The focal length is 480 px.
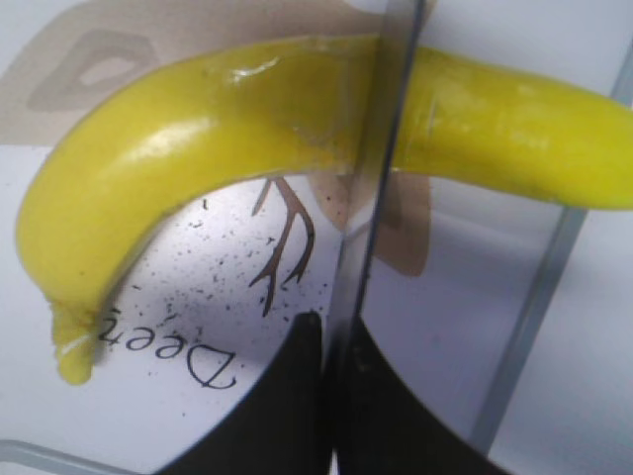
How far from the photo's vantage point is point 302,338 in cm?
10.2

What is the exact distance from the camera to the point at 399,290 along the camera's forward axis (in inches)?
6.25

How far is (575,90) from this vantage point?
12.1 centimetres

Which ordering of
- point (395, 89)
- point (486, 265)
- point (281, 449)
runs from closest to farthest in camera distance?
1. point (281, 449)
2. point (395, 89)
3. point (486, 265)

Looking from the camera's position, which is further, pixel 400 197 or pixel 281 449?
pixel 400 197

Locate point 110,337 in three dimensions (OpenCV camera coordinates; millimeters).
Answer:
(-66, 37, 155)

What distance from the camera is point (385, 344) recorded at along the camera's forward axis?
0.162 metres

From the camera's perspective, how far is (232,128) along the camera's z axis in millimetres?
115

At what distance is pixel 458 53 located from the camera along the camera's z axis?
14.7 cm

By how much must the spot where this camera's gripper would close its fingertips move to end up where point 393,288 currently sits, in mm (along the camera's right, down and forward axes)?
(22, -11, 38)

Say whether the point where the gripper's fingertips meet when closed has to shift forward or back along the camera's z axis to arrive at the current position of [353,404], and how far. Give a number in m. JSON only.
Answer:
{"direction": "back", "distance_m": 0.037}

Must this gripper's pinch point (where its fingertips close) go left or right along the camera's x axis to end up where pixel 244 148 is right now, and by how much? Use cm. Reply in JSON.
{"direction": "left", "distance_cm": 2.0}

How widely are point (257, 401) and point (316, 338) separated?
0.086 ft

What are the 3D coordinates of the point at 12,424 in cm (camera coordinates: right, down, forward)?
(-10.0, 6.6, 15.9)

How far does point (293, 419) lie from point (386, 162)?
2.68 inches

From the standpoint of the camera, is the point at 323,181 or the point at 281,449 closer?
the point at 281,449

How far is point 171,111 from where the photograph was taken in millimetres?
113

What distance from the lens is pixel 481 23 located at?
0.145 meters

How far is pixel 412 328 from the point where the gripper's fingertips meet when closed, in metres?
0.051

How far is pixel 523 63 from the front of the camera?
0.149m

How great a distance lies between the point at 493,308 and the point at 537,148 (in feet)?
0.205

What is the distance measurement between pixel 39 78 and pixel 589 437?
219 mm

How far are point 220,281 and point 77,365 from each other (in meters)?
0.047

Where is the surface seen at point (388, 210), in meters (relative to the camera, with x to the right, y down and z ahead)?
(0.022, -0.004, 0.153)

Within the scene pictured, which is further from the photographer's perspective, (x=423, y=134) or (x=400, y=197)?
(x=400, y=197)

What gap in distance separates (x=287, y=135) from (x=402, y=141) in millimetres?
28

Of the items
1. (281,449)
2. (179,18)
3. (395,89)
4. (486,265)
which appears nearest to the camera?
(281,449)
